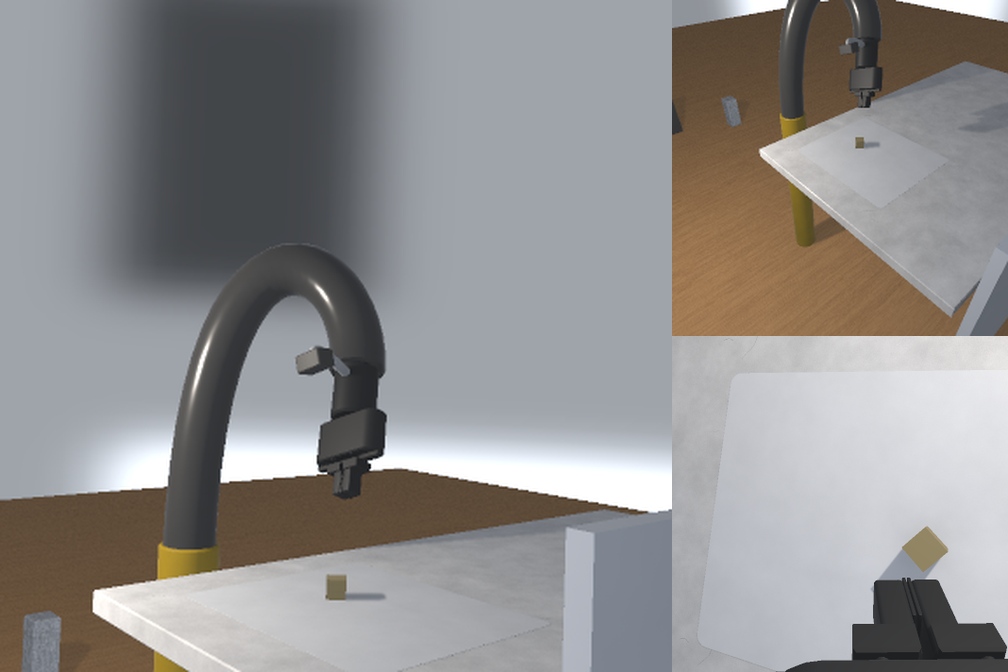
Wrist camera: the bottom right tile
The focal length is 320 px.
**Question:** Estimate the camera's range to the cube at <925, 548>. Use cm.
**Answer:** roughly 25.0 cm

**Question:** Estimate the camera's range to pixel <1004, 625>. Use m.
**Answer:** roughly 0.253 m

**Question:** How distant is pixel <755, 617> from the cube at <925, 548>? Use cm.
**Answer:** roughly 18.9 cm

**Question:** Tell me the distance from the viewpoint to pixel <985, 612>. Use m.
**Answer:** roughly 0.258 m

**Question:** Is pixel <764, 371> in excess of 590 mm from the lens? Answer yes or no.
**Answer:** no

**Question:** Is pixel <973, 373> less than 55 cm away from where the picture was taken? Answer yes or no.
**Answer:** yes

